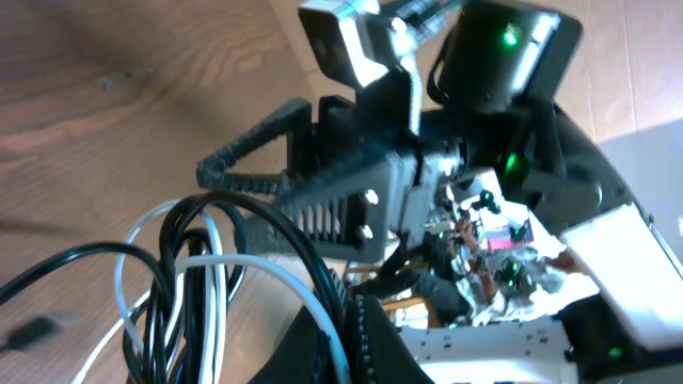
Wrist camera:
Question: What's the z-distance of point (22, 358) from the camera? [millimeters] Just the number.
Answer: 249

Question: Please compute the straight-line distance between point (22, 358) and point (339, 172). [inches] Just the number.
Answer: 11.0

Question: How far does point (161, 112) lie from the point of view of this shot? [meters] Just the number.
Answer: 0.424

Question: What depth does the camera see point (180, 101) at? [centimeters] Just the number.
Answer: 45.8

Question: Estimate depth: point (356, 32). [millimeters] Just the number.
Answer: 155

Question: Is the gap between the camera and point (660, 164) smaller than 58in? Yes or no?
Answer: No.

